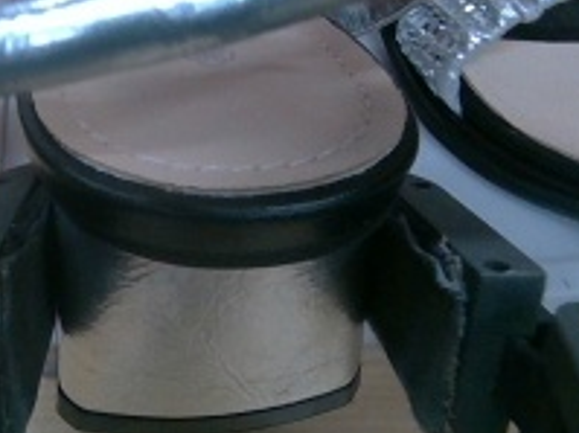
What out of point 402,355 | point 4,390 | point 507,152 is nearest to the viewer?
point 4,390

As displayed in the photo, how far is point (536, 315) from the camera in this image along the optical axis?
8.2cm

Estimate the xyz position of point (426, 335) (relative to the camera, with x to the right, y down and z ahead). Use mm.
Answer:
(17, 16, 87)

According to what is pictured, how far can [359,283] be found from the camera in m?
0.09

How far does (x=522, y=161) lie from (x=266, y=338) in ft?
0.34

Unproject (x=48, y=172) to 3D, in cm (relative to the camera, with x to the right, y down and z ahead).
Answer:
(-3.2, -0.6, 7.9)

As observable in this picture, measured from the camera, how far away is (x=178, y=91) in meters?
0.09

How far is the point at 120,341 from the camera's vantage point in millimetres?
82

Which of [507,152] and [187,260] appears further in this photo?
[507,152]

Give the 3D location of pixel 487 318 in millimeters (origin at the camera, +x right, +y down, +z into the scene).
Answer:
(23, 12, 80)

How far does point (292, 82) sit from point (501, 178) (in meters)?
0.09

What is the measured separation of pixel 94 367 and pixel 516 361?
0.176 ft

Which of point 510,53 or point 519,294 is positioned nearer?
point 519,294

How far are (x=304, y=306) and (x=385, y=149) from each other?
2.3 centimetres

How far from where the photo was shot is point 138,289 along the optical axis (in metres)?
0.08

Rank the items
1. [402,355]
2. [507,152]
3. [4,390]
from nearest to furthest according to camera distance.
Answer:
[4,390]
[402,355]
[507,152]

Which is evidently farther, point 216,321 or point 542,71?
point 542,71

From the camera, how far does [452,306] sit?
8.1cm

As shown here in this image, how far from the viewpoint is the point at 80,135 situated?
8.0 centimetres

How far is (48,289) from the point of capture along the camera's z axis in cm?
8.5

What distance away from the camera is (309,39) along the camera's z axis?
106 mm
